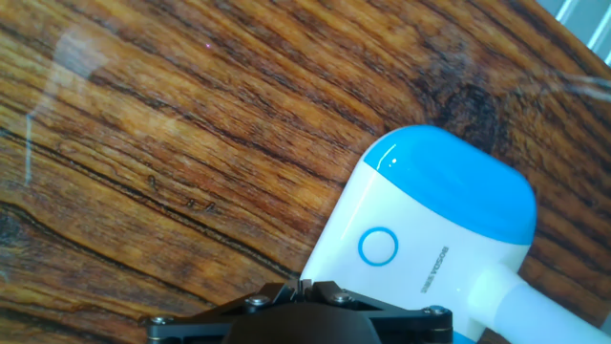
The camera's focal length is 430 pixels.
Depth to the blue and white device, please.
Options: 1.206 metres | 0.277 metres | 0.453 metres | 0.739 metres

0.277 metres

